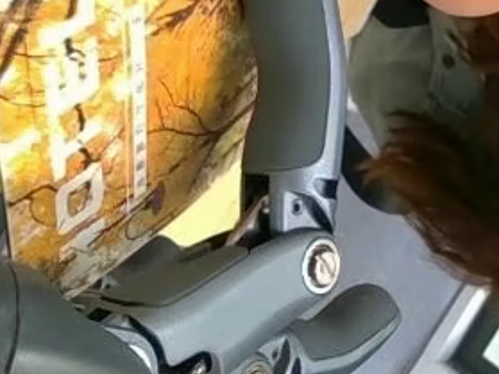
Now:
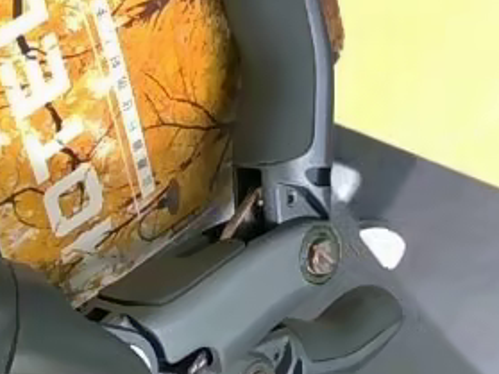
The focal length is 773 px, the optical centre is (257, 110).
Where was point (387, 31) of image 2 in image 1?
out of view
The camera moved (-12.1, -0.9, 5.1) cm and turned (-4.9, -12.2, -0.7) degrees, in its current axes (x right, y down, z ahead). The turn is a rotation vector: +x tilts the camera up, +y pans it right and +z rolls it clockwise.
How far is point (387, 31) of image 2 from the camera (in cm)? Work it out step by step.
In image 1: out of view, so can't triangulate
Depth by eye ≈ 35.1 cm
